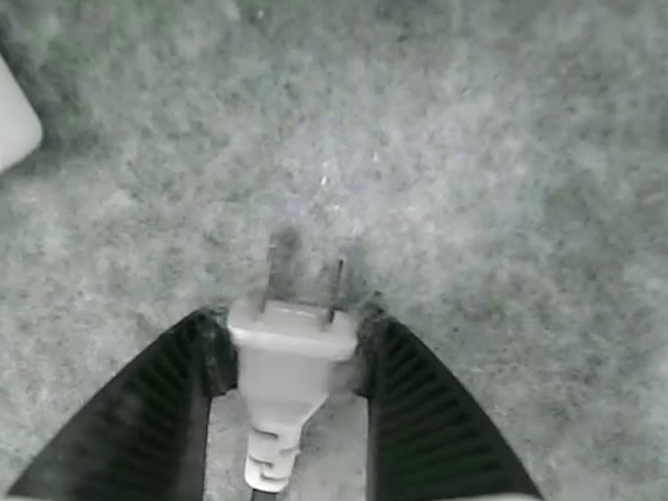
- Is point (372, 215) set back farther from the camera than point (383, 406)?
- yep
- I'm wondering how far point (422, 348) is from the white two-prong plug at (281, 367). Answer in a sentence.
- It comes to 2.7 cm.
- point (399, 375) further than 6.1 cm from cam
- yep
- Estimate how far from the lens the white two-prong plug at (281, 367) is. Tell me briefly.
- Roughly 11.8 cm from the viewpoint.
- How far off is point (467, 496) from whoever took this picture? Tell me briefly.
- Around 8.5 cm.
- I'd like the distance from the camera to point (588, 67). Tell me briefly.
- Roughly 11.6 cm.
- Find the real distance, not the image one, between point (372, 215) and point (467, 496). Answer in a sentence.
- The distance is about 5.7 cm.
